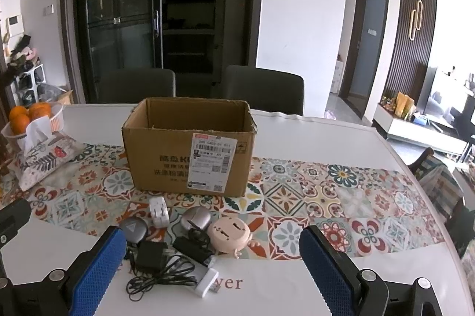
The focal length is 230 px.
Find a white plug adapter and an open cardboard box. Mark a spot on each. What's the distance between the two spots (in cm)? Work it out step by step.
White plug adapter: pixel (159, 211), depth: about 37.7 cm
Open cardboard box: pixel (189, 147), depth: about 39.6 cm
Difference in the image plane: about 12.2 cm
Depth difference = 39.6 - 37.7 = 1.9 cm
Distance = sqrt(difference in the image plane^2 + depth difference^2) = sqrt(12.2^2 + 1.9^2) = 12.3 cm
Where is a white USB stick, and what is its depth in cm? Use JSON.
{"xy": [205, 283], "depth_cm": 30.5}
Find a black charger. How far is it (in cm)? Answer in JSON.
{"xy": [150, 255], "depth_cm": 32.7}
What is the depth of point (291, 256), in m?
0.359
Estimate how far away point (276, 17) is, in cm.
125.1
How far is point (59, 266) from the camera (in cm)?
31.0
